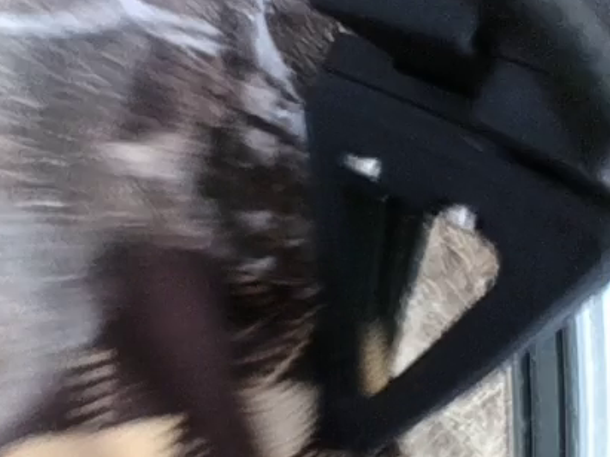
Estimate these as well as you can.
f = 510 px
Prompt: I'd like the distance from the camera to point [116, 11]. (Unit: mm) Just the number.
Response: 114

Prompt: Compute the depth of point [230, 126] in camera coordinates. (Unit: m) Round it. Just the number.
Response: 0.13

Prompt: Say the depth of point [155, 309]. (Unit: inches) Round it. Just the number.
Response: 4

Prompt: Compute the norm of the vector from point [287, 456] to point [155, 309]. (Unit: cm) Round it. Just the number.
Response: 4

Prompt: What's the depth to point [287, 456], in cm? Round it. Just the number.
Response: 10

